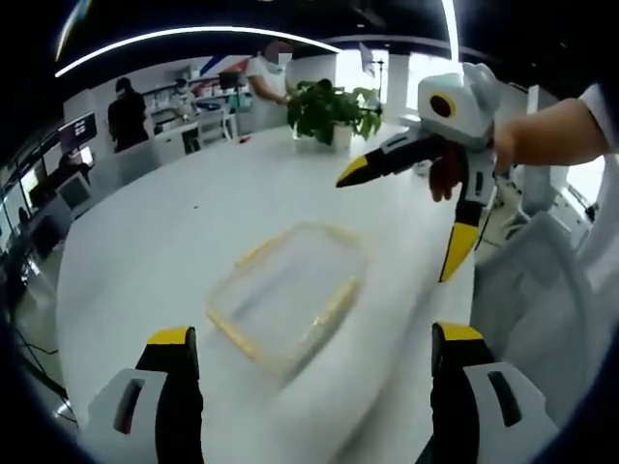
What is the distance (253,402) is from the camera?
150 millimetres

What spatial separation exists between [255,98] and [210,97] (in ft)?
13.110

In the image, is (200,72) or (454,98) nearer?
(454,98)

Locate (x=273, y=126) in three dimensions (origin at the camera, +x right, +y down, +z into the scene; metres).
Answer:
(-0.313, -0.802, 1.382)

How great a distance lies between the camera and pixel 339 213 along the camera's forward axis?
419 millimetres

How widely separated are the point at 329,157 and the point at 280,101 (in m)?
0.905

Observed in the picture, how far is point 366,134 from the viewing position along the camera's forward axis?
76.0 centimetres

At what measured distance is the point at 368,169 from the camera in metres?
0.220

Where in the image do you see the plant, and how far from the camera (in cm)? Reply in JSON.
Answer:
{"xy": [333, 111], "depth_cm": 64.1}

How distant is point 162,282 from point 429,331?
40.5 centimetres

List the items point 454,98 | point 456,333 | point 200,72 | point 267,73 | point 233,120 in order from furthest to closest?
point 200,72
point 233,120
point 267,73
point 454,98
point 456,333

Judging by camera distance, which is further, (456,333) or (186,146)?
(186,146)

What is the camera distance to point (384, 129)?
4.321ft

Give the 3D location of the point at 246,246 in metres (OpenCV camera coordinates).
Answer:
(-0.117, 0.023, 0.336)

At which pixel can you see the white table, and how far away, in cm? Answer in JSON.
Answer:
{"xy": [175, 242], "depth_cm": 33.9}

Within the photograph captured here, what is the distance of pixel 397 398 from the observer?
151mm

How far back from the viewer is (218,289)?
10.35 inches

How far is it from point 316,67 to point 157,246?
636.6 cm

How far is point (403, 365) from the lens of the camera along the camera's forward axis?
0.596 ft
